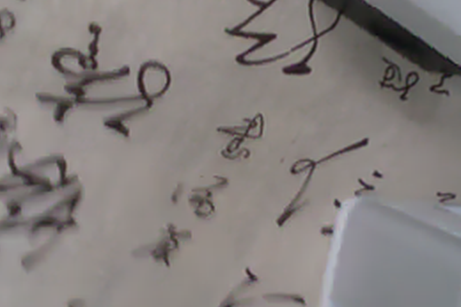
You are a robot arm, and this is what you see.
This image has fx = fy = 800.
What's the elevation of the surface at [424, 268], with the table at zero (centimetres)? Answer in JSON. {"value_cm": 6.8}
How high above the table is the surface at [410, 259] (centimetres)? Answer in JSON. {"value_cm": 5.8}
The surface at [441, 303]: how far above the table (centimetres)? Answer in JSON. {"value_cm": 8.3}
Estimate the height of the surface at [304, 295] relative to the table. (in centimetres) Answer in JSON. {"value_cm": 0.0}
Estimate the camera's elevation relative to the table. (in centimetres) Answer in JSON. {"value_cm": 27.6}
